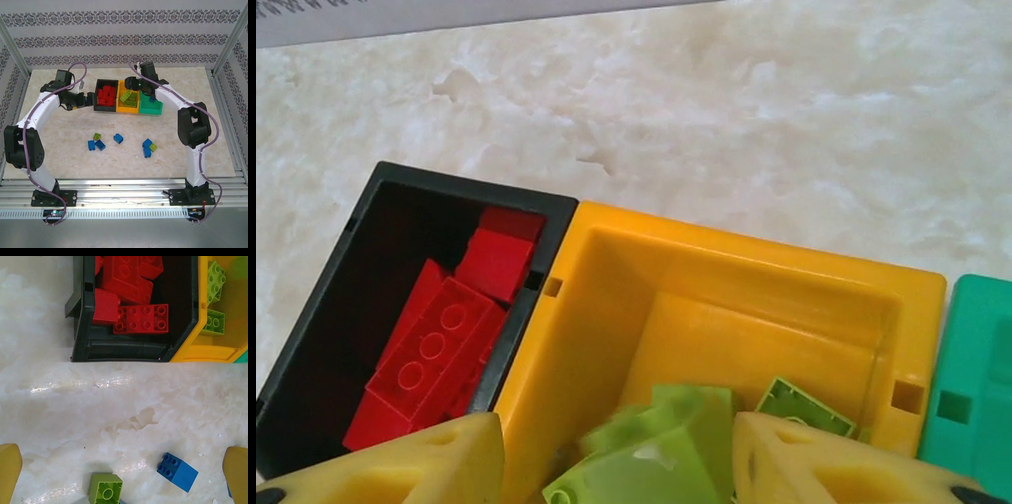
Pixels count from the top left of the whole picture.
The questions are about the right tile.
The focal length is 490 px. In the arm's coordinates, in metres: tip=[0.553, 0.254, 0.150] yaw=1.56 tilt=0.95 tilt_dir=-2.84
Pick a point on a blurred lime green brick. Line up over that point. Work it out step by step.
Blurred lime green brick: pixel (645, 453)
Going straight down, the gripper lands at: (712, 455)
Gap right in the picture ≈ -0.022 m
Gap up in the picture ≈ 0.002 m
Picture right, in the arm's axes = (cos(yaw), sin(yaw)) = (cos(1.56), sin(1.56)) = (0.011, 1.000)
Picture up, in the arm's axes = (-sin(yaw), cos(yaw)) = (-1.000, 0.011)
Move = gap right × picture right + gap up × picture up = -0.022 × (0.011, 1.000) + 0.002 × (-1.000, 0.011) = (-0.002, -0.022) m
Goal = tip + move = (0.553, 0.254) + (-0.002, -0.022) = (0.551, 0.232) m
Distance to move = √((-0.002)² + (-0.022)²) = 0.022 m
Already lined up (within 0.02 m)? 0.022 ≥ 0.02, so no
